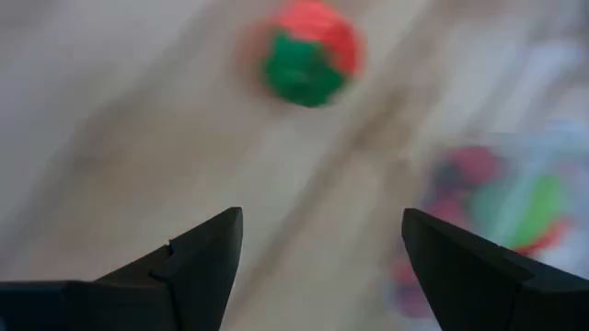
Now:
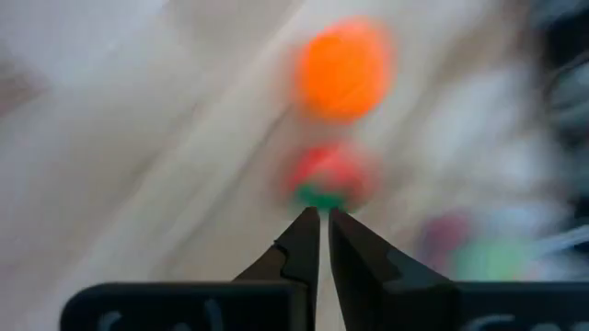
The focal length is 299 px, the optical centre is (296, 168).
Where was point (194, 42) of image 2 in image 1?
out of view
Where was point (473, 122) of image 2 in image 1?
[496, 61]
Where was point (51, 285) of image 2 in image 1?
out of view
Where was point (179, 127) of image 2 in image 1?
out of view
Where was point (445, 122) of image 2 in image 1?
[460, 53]
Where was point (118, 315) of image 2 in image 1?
on the gripper
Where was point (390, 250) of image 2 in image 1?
on the gripper
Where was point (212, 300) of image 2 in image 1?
on the gripper
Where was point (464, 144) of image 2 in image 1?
[482, 86]
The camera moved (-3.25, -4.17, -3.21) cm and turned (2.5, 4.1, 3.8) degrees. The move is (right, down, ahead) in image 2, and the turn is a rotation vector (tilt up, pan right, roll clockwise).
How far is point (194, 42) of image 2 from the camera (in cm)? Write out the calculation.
Match in image 1: out of view, so can't triangulate
Depth by eye ~ 13.5 cm
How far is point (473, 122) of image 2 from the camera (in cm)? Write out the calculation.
Match in image 1: (496, 61)
Lens distortion: small
Corrected for the turn = (496, 61) rotated by (-2.5, -4.1, -3.8) degrees = (457, 68)
Shift in y = 68 - 122 = -54 px
Pixels from centre = 68 - 168 = -100 px
Depth = (focal length * move down - pixels from centre * move ahead) / shift = (299 * (-4.17) - (-100) * (-3.21)) / (-54) = (-1246.83 - 321) / (-54) = -1567.83 / (-54) = 29.0 cm
